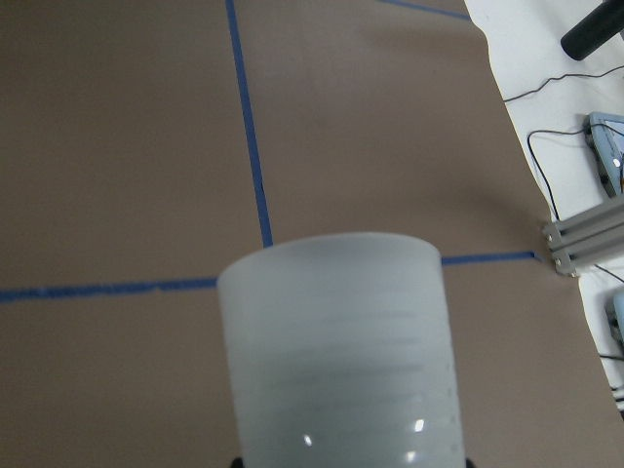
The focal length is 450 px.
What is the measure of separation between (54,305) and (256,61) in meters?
0.328

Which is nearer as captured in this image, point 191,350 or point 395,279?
point 395,279

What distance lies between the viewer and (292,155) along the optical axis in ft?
1.573

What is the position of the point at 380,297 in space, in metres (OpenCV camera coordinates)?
(0.018, 0.017, 0.117)

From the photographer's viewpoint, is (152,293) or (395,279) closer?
(395,279)

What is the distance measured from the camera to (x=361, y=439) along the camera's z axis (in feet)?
0.362

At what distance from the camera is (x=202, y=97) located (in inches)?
18.23

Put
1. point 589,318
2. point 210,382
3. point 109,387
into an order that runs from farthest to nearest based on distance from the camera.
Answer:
point 589,318 > point 210,382 > point 109,387

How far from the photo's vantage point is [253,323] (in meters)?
0.122

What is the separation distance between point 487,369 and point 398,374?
40.9 cm

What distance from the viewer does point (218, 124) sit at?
1.503 feet

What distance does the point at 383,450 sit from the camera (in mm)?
111

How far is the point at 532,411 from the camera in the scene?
477 mm

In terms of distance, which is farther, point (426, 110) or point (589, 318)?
point (589, 318)

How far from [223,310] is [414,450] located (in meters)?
0.066

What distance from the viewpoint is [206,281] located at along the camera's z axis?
0.393 meters

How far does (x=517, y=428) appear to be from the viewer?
46.1cm

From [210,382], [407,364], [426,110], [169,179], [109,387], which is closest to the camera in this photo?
[407,364]

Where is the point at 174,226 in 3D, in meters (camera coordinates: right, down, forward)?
(-0.123, -0.005, 0.400)

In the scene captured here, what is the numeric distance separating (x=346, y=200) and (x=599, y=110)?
2.596 feet

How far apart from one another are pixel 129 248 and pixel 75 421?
135mm

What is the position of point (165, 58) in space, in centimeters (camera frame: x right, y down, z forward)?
(-15.2, -17.8, 46.2)

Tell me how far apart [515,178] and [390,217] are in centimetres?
22.3
